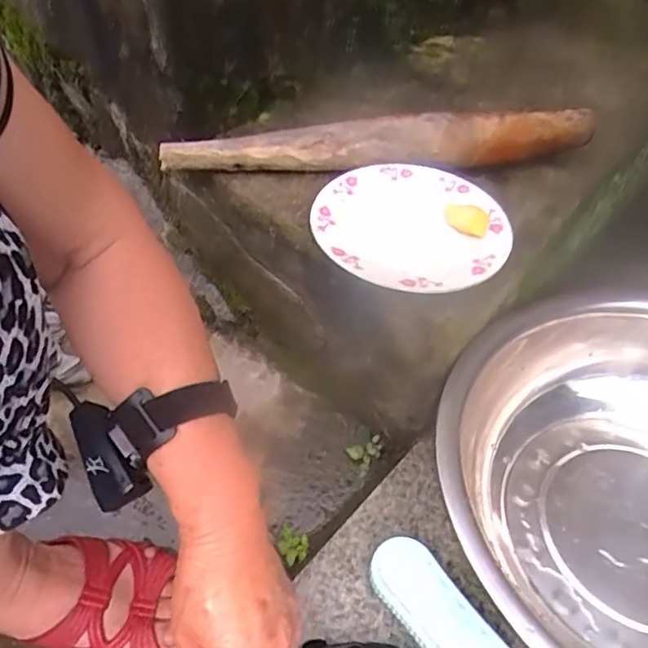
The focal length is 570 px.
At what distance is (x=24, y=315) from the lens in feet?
0.845

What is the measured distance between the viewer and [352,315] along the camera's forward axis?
52.1 centimetres

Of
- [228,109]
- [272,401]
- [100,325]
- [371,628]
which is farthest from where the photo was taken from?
[272,401]

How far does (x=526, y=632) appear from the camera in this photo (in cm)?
34.7

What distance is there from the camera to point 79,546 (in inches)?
20.32

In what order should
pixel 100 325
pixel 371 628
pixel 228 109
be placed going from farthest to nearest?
pixel 228 109
pixel 371 628
pixel 100 325

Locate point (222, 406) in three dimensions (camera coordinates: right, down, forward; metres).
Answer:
(-0.065, 0.052, 0.359)

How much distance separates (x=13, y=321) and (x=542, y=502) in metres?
0.466

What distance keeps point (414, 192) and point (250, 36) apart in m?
0.223

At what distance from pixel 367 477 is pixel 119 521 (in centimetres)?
25.8

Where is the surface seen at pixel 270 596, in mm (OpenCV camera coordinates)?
(-32, 165, 342)

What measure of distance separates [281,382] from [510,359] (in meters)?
0.263

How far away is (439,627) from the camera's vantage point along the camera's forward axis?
42.3 cm

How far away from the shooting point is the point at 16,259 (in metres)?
0.247

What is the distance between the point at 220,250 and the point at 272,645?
422 millimetres

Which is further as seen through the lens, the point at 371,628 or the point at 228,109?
the point at 228,109

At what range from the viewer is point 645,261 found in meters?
1.195

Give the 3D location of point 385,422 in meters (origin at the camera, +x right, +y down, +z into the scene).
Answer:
(0.064, 0.102, 0.588)

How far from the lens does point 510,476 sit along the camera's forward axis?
0.537 meters

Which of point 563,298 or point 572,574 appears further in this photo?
point 563,298

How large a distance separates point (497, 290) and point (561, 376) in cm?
12.0

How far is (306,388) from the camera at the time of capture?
0.659 metres

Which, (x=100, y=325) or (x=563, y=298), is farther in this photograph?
(x=563, y=298)
